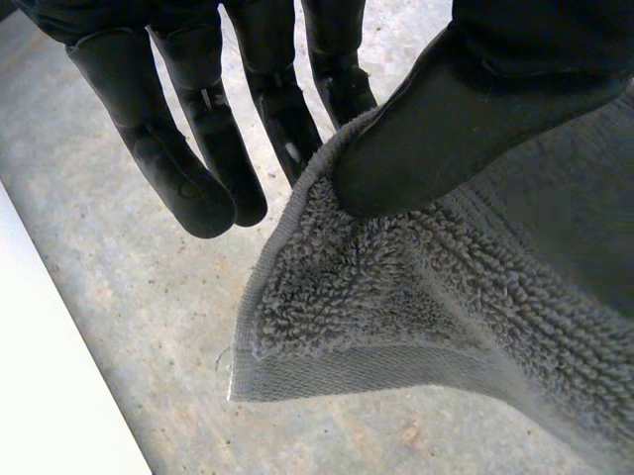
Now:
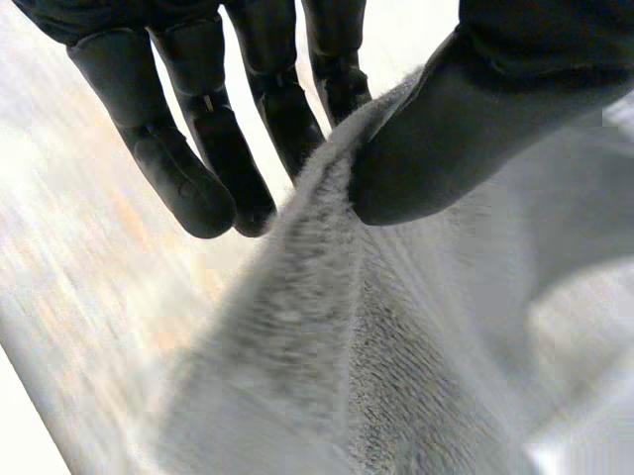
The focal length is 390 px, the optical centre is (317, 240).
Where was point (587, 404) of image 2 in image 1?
out of view
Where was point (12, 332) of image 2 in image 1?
out of view
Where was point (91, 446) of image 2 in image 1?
out of view
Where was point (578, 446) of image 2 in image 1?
out of view
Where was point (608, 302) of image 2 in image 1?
out of view
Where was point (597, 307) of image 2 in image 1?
out of view
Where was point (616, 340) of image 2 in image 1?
out of view
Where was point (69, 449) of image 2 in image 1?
out of view
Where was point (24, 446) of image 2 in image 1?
out of view
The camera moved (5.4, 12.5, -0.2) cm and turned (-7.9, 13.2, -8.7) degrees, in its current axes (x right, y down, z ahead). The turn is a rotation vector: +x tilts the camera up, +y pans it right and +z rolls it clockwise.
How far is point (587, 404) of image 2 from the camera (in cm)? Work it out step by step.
Same point in image 1: out of view, so can't triangulate
Estimated depth ≈ 53.6 cm
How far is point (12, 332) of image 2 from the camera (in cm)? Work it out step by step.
Same point in image 1: out of view, so can't triangulate
Estimated depth ≈ 50.9 cm
